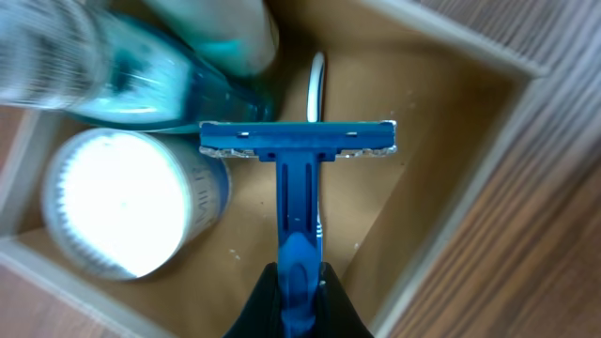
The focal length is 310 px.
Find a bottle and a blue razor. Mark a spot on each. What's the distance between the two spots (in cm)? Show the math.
Bottle: pixel (95, 66), depth ~ 8.4 cm
Blue razor: pixel (299, 145), depth ~ 7.6 cm
Difference across the image ~ 6.1 cm
Depth difference = 8.4 - 7.6 = 0.8 cm
Straight-line distance = sqrt(difference across the image**2 + depth difference**2) = sqrt(6.1**2 + 0.8**2) = 6.2 cm
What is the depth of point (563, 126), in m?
0.206
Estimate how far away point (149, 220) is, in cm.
15.9
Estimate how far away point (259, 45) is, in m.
0.157
